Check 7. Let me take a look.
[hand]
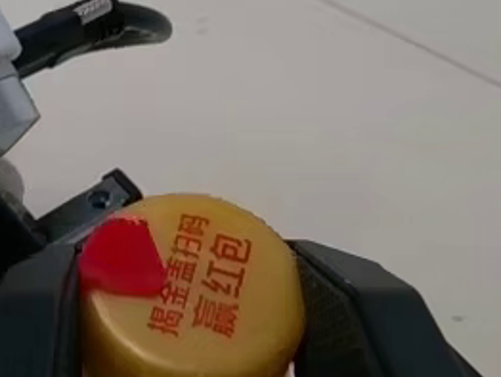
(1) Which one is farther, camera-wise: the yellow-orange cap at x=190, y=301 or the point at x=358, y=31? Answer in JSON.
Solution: {"estimate": "point at x=358, y=31"}
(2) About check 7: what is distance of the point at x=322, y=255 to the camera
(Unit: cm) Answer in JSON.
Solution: {"estimate_cm": 9.4}
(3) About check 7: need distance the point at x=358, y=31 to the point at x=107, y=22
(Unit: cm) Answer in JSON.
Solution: {"estimate_cm": 28.7}
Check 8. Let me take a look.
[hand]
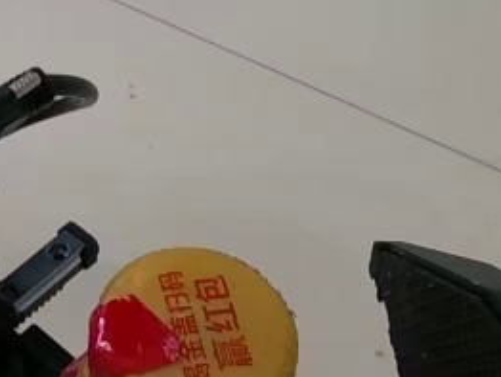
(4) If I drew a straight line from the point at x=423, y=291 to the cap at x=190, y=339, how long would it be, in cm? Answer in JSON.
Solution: {"estimate_cm": 3.0}
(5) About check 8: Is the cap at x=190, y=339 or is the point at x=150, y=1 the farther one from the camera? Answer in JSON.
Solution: {"estimate": "point at x=150, y=1"}
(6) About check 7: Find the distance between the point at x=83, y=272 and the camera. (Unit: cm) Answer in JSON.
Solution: {"estimate_cm": 8.6}
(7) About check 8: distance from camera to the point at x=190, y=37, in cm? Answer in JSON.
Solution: {"estimate_cm": 51.6}
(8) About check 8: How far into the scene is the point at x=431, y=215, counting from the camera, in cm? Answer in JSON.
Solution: {"estimate_cm": 36.6}
